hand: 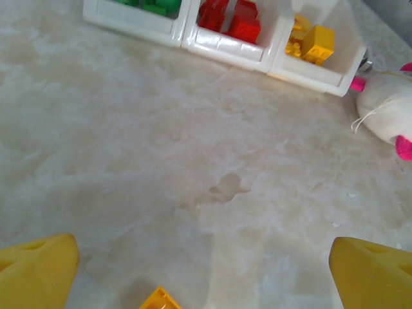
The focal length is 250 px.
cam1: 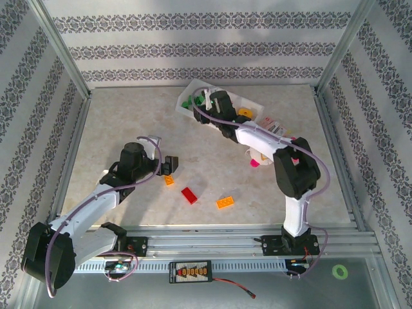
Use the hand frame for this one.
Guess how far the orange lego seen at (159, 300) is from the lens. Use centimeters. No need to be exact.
19 centimeters

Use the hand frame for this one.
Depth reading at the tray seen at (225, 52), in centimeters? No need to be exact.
33 centimeters

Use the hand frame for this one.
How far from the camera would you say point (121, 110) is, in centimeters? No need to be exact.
28 centimeters

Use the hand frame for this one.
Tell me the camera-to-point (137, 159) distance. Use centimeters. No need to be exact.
26 centimeters

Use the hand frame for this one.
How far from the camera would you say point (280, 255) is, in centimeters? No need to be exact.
25 centimeters

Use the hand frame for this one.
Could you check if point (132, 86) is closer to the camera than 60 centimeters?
Yes

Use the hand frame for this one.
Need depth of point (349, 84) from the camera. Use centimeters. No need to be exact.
35 centimeters

